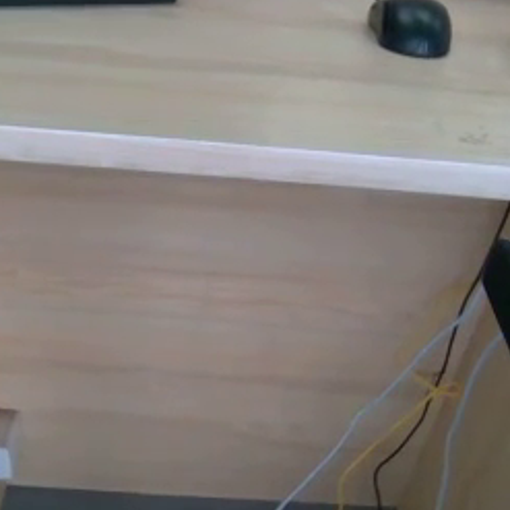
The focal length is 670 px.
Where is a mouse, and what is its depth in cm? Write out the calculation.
Location: (405, 17)
Edges: (370, 25), (451, 25)
Apparent size = 451 - 370 = 81 px
Physical size ~ 5.5 cm
Depth = focal length * physical size / apparent size = 670 * 5.5 / 81 = 45.5 cm
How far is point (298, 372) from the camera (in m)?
1.029
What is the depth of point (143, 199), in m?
0.846
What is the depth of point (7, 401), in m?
1.091
